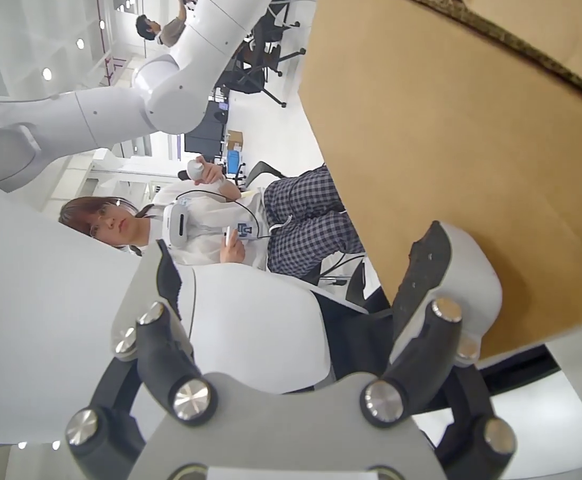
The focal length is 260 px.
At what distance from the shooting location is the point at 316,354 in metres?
0.340

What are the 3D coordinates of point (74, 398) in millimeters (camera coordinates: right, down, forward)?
(-197, 144, 225)

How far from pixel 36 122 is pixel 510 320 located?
562 millimetres

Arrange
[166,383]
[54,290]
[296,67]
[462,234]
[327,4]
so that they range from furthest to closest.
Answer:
[296,67] → [54,290] → [327,4] → [462,234] → [166,383]

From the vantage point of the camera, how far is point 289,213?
910mm

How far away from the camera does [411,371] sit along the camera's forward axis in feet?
0.209

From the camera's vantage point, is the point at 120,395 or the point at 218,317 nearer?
the point at 120,395

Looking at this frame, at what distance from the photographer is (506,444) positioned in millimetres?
57

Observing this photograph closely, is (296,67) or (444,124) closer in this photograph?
(444,124)

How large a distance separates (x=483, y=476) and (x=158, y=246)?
0.421ft

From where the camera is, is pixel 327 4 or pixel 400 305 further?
pixel 327 4

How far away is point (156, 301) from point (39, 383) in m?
0.240

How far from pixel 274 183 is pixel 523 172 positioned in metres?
0.939

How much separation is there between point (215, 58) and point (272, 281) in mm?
364

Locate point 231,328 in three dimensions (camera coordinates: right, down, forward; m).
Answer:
(-0.071, 0.104, 0.304)

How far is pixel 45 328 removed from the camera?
0.222 meters

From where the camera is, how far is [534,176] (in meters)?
0.078

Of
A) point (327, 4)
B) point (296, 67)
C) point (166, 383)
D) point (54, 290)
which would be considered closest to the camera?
point (166, 383)

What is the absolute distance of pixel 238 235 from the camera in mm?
933

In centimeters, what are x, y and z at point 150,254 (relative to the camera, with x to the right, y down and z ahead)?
(-5.9, 0.6, 10.7)

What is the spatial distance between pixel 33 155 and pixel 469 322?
55.5cm

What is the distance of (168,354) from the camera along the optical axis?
7.0cm

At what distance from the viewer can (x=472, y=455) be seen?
0.058 m
